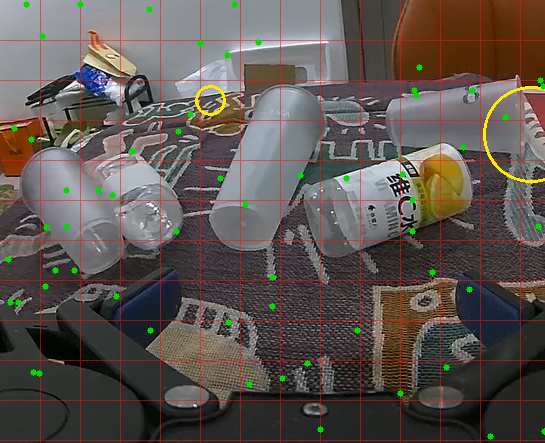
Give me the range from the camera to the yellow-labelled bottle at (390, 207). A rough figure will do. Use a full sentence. From the viewpoint of this photo, the yellow-labelled bottle at (390, 207) is 315 mm away.
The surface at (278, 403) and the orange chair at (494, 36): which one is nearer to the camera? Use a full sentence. From the camera's viewpoint, the closer of the surface at (278, 403) and the orange chair at (494, 36) is the surface at (278, 403).
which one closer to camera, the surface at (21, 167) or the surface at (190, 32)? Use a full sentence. Of the two, the surface at (21, 167) and the surface at (190, 32), the one nearest the camera is the surface at (190, 32).
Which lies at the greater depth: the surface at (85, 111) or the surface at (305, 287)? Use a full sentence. Comparing the surface at (305, 287) and the surface at (85, 111), the more distant object is the surface at (85, 111).
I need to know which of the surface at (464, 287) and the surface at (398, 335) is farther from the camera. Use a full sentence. Given the surface at (464, 287) and the surface at (398, 335), the farther one from the lens is the surface at (398, 335).
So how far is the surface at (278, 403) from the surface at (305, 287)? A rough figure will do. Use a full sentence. In the real scene, the surface at (278, 403) and the surface at (305, 287) are separated by 269 mm, point to point.
